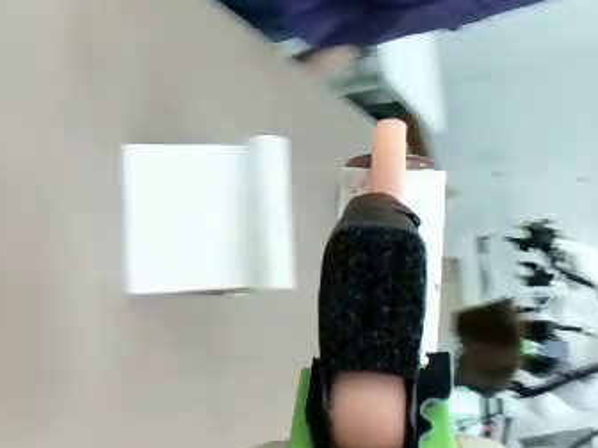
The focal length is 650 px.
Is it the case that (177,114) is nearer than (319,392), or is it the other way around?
(319,392)

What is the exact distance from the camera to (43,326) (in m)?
0.346

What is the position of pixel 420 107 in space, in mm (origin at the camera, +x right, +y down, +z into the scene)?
(284, -271, 1473)

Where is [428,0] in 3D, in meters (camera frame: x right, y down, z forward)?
(0.140, -0.243, 0.666)

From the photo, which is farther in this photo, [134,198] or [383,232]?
[134,198]

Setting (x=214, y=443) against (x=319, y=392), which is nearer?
(x=319, y=392)

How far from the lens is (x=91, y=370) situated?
37.9 centimetres

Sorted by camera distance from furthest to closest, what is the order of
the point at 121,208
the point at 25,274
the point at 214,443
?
the point at 214,443
the point at 121,208
the point at 25,274

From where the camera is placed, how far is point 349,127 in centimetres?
92.1

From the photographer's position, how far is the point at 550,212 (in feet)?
12.244

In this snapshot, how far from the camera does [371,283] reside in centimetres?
10.8

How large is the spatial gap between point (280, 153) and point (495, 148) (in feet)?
12.198

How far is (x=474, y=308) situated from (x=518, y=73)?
3.334m

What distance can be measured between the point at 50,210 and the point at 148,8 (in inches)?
7.58

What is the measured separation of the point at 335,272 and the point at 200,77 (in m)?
0.455

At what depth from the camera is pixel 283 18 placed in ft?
2.370

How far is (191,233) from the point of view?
0.435 metres

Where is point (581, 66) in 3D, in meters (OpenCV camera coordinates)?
(1.761, -0.974, 3.690)

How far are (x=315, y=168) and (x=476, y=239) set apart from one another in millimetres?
2410

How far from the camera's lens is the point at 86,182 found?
1.289 ft

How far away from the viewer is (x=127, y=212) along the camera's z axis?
0.424m

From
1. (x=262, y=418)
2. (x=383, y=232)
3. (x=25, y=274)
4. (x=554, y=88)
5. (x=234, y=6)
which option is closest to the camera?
(x=383, y=232)

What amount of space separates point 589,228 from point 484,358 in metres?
3.081
